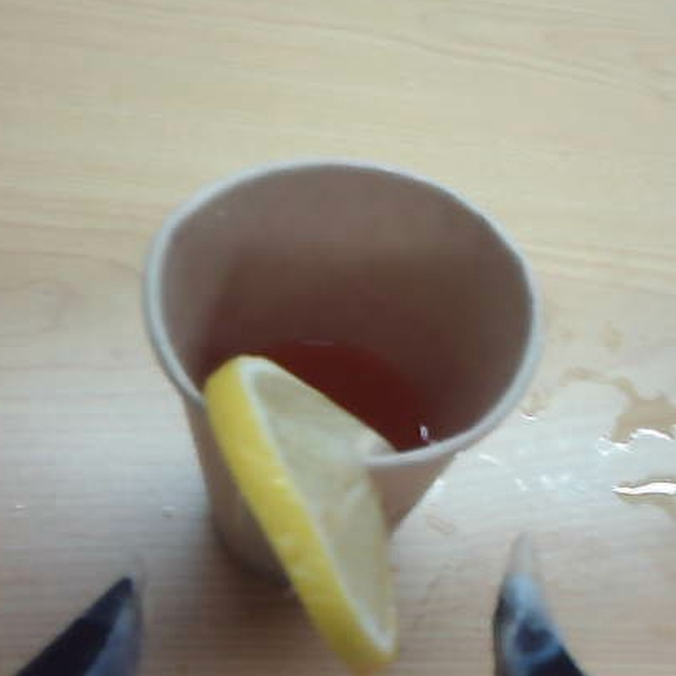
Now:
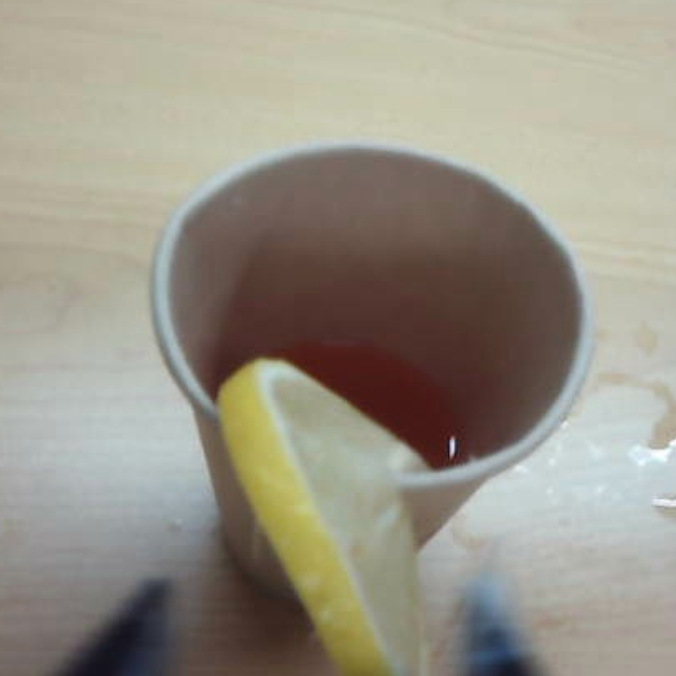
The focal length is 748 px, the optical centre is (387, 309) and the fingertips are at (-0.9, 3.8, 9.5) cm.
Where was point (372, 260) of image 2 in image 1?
[346, 267]
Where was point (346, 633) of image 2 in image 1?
[318, 587]
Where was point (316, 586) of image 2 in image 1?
[290, 546]
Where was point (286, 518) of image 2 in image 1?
[265, 489]
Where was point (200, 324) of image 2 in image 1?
[189, 326]
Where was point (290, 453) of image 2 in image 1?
[268, 435]
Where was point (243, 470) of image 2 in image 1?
[226, 449]
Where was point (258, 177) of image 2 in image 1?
[240, 192]
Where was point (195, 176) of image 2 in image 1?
[183, 186]
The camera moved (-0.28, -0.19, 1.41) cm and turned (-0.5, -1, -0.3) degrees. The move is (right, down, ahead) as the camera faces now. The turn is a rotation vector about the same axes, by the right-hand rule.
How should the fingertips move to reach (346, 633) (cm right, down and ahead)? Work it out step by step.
In image 1: (318, 587)
Lens distortion: small
With the camera's turn undone = (318, 587) rotated by (0.5, 1, 0.3) degrees = (330, 579)
Parallax in y = 579 − 633 = -54 px
Pixels from centre = 579 − 309 = 270 px
Depth = (focal length × move down − pixels from centre × move ahead) ÷ parallax = (748 × (-0.19) − 270 × 1.41) ÷ (-54) = (-142.12 − 380.7) ÷ (-54) = -522.82 ÷ (-54) = 9.7 cm
Right of the camera = (x − centre x) × depth ÷ focal length = (346 − 387) × 9.7 ÷ 748 = -0.5 cm
Down from the camera = (y − centre y) × depth ÷ focal length = (633 − 309) × 9.7 ÷ 748 = 4.2 cm
From the fingertips = (right, down, depth) − fingertips = (-0.5, 4.2, 9.7) − (-0.9, 3.8, 9.5) = (0.4, 0.4, 0.2) cm
Between the fingers? yes
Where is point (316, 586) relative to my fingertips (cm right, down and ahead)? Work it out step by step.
In image 1: (290, 546)
Lens distortion: small
With the camera's turn undone = (290, 546) rotated by (0.5, 1, 0.3) degrees = (302, 538)
Parallax in y = 538 − 586 = -48 px
Pixels from centre = 538 − 309 = 229 px
Depth = (focal length × move down − pixels from centre × move ahead) ÷ parallax = (748 × (-0.19) − 229 × 1.41) ÷ (-48) = (-142.12 − 322.89) ÷ (-48) = -465.01 ÷ (-48) = 9.7 cm
Right of the camera = (x − centre x) × depth ÷ focal length = (316 − 387) × 9.7 ÷ 748 = -0.9 cm
Down from the camera = (y − centre y) × depth ÷ focal length = (586 − 309) × 9.7 ÷ 748 = 3.6 cm
From the fingertips = (right, down, depth) − fingertips = (-0.9, 3.6, 9.7) − (-0.9, 3.8, 9.5) = (0.0, -0.2, 0.2) cm
Between the fingers? yes
